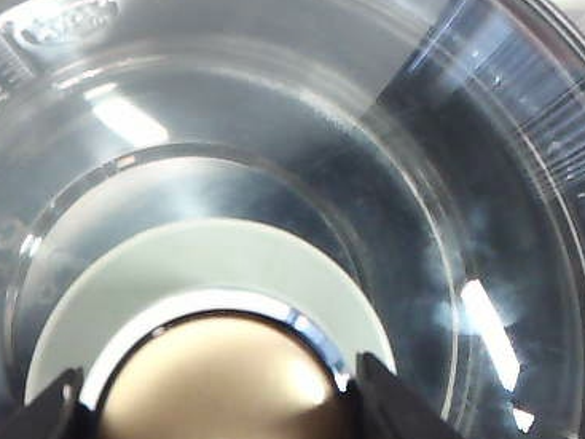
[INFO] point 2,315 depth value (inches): 9.9
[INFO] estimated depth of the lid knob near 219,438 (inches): 3.9
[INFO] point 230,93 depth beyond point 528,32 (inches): 1.6
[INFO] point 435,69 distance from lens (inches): 8.3
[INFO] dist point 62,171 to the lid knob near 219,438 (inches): 6.5
